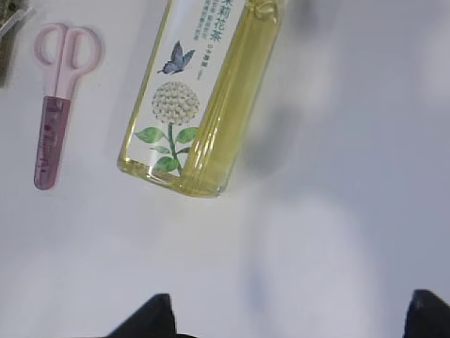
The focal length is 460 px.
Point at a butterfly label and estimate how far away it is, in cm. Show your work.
Position in the image: (199, 30)
Edge pixels: (153, 67), (212, 89)
Apparent span = sqrt((212 - 153)^2 + (89 - 67)^2) = 63 px
Actual span: about 3.8 cm
Depth = focal length * actual span / apparent span = 460 * 3.8 / 63 = 27.7 cm
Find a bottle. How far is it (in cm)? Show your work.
Position in the image: (213, 44)
Edge pixels: (147, 68), (251, 103)
Apparent span = sqrt((251 - 147)^2 + (103 - 68)^2) = 110 px
Actual span: about 6.9 cm
Depth = focal length * actual span / apparent span = 460 * 6.9 / 110 = 28.9 cm
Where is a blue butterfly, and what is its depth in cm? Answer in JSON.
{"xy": [180, 60], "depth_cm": 26.9}
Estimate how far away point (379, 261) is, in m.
0.313
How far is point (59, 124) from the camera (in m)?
0.345
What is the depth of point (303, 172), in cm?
32.0
